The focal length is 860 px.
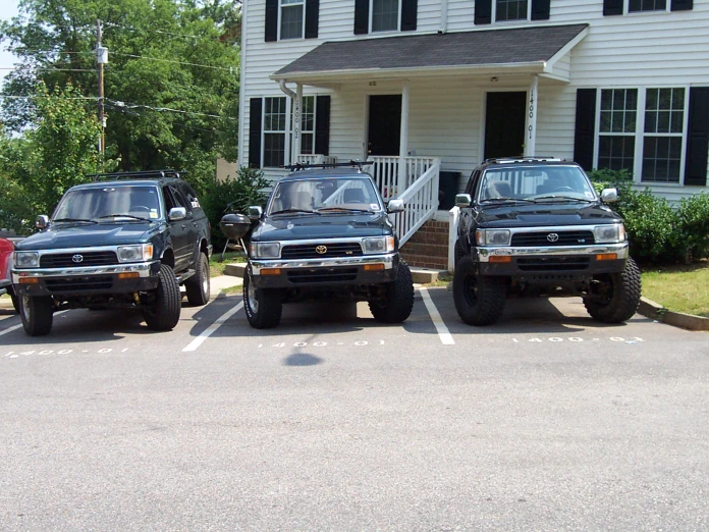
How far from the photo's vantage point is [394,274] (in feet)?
33.9

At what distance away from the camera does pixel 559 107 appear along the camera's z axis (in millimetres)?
17549

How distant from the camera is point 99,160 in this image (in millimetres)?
21423

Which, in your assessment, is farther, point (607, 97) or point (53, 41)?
point (53, 41)

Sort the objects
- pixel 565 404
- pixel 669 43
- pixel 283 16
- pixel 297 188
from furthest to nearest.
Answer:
pixel 283 16 → pixel 669 43 → pixel 297 188 → pixel 565 404

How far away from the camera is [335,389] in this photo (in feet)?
25.0

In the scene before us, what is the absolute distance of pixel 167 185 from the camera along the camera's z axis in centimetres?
1247

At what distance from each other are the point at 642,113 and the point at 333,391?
1142cm

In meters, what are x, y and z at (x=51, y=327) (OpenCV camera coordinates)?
(-4.03, 0.82, 11.34)

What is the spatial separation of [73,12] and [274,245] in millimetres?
42712

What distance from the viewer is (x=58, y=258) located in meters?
10.3

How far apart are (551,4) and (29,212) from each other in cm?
2003

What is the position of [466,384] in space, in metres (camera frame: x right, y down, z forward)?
(1.00, 1.06, 7.68)

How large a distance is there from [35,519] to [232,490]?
112 cm

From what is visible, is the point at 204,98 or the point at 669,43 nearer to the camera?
the point at 669,43

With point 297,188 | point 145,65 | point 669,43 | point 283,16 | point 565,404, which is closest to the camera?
point 565,404

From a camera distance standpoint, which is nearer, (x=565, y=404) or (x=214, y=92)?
(x=565, y=404)

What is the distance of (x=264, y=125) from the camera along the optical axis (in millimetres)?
22046

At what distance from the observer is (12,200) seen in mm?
34330

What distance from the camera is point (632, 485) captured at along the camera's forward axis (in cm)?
508

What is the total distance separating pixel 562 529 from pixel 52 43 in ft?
163

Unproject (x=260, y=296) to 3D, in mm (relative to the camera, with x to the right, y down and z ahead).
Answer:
(-1171, 373, 10632)

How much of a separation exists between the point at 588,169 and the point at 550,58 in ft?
8.58
